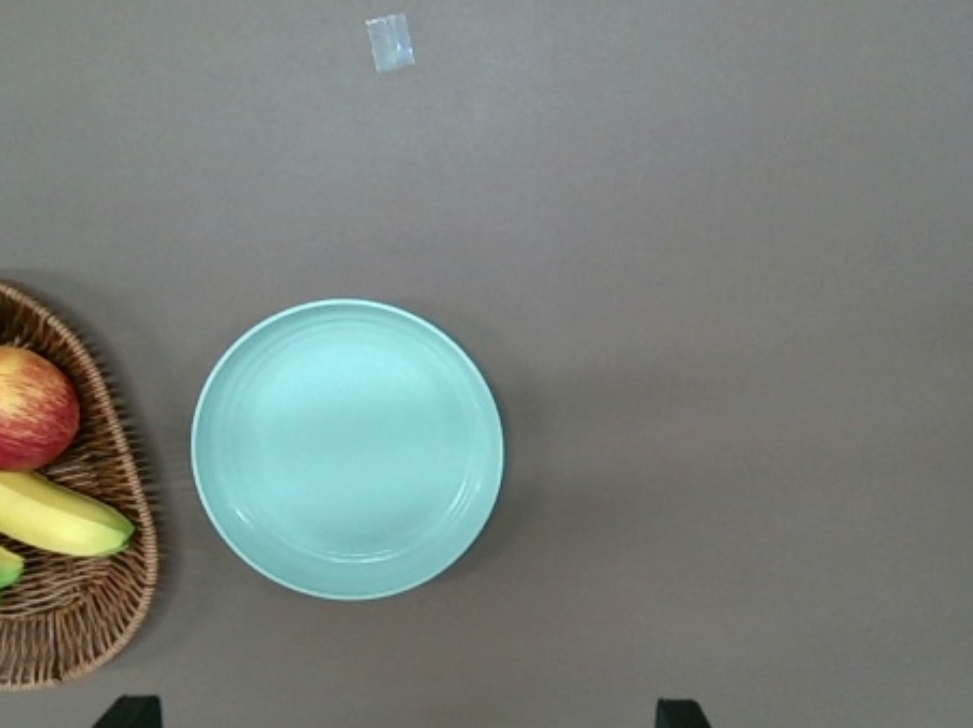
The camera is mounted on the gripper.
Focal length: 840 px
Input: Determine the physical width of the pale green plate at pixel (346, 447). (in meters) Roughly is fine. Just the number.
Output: 0.20
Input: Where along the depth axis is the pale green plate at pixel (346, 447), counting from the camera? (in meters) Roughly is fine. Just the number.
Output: 0.55
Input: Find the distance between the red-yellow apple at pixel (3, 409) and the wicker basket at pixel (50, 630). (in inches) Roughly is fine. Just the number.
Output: 7
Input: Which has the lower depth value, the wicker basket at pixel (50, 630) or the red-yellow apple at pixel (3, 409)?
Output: red-yellow apple
